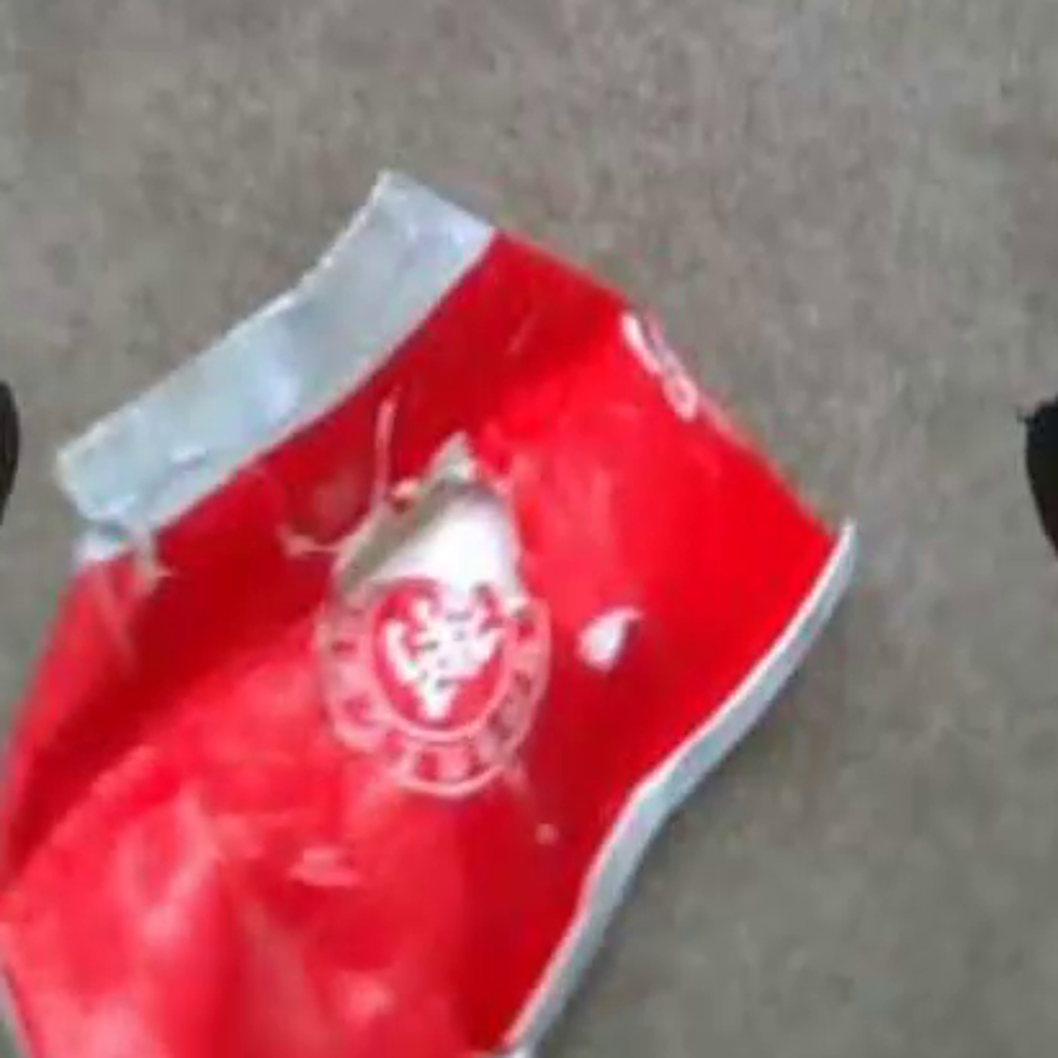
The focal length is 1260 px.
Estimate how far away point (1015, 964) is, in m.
0.220
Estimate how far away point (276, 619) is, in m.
0.202
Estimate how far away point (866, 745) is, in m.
0.239
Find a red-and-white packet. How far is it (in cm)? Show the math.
Location: (441, 590)
Edge pixels: (73, 586), (607, 918)
Size in pixels = √((607 − 73)² + (918 − 586)²) = 629 px
Physical size ≈ 9.7 cm
Depth = focal length × physical size / size in pixels = 1260 × 9.7 / 629 = 19.4 cm
